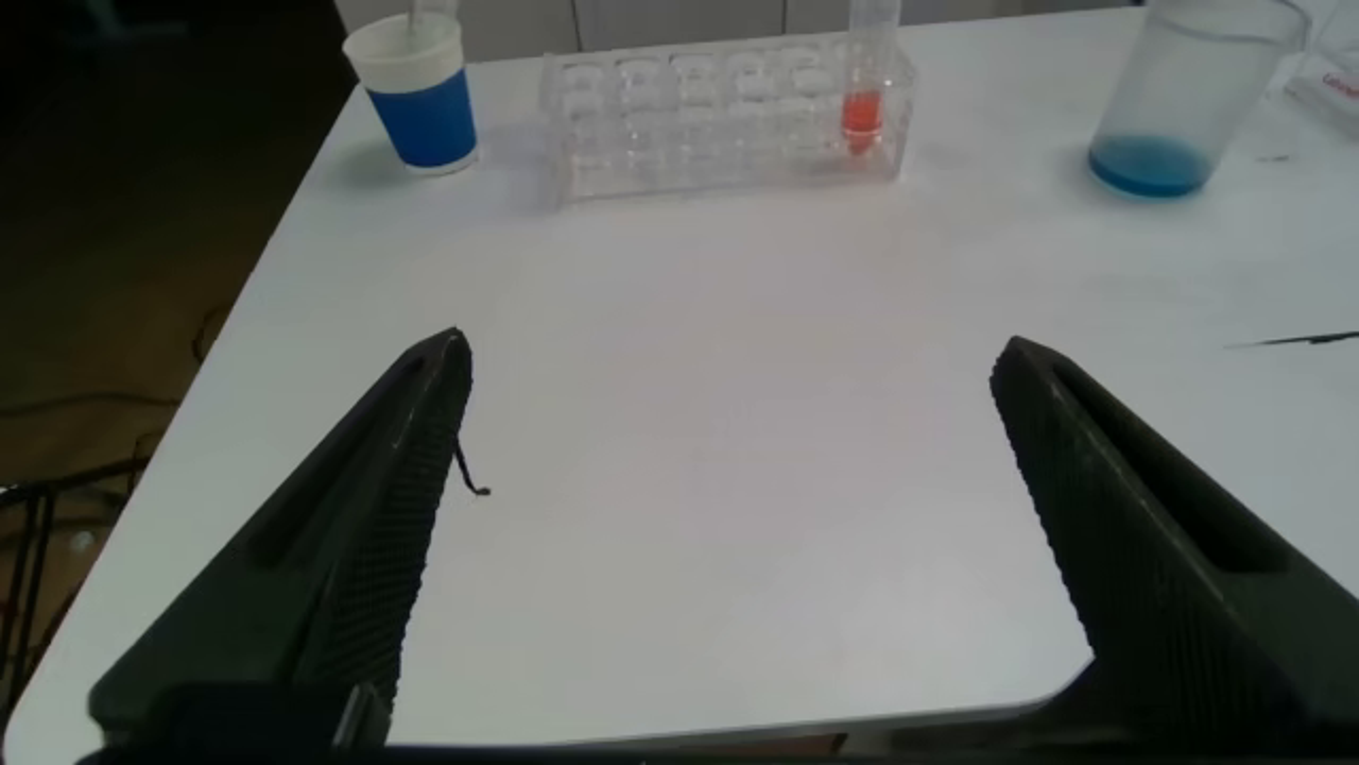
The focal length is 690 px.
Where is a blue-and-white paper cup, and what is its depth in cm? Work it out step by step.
Position in the image: (408, 60)
Edges: (371, 101), (466, 87)
Apparent size = sqrt((466 - 371)**2 + (101 - 87)**2) = 96 px
True size ~ 6.4 cm
Depth = focal length * true size / apparent size = 690 * 6.4 / 96 = 46.0 cm
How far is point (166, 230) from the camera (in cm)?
185.7
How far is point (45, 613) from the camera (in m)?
1.098
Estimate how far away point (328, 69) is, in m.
2.418
